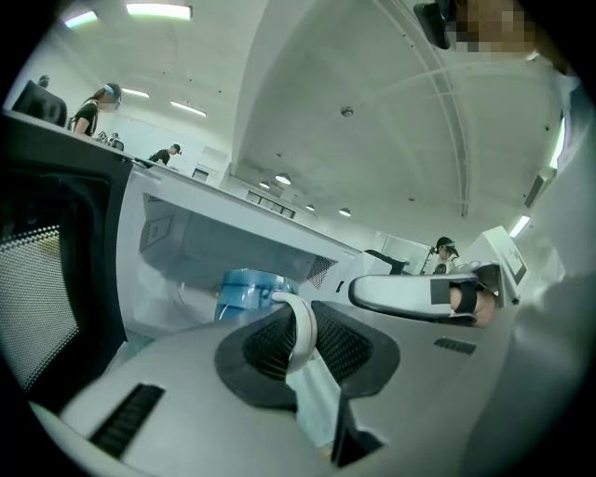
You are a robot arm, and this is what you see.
What's the z-distance of pixel <279, 201> from the camera? Measure in feet. Number only.
Answer:
19.1
Please report the distance between the lens and pixel <396, 178>. Measure in feet. Number only.
Answer:
9.7
At what distance from the camera does pixel <313, 162> appear? Measure in feet. Number only.
Answer:
12.0
Let me know whether pixel <314, 246> is farther from the camera than 1.4 feet. (Y/N)
Answer:
N.
So how far away from us is pixel <324, 150> in this picture? Measure in feet. Number only.
Answer:
10.0
Give the depth of pixel <296, 148> relative to the camera. Measure in feet. Number only.
Answer:
10.8
the depth at pixel <247, 213>? Measure in feet. Number only.
Answer:
0.5
